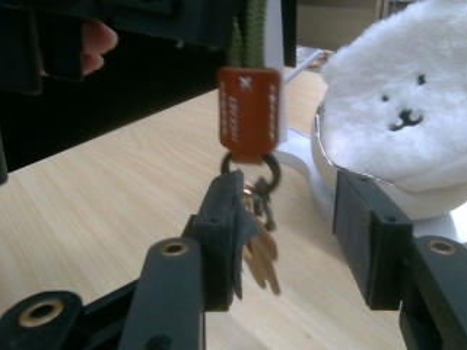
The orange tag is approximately 2.1 cm in width.
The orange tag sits 10.9 cm from the camera.
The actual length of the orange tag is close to 3.2 cm.
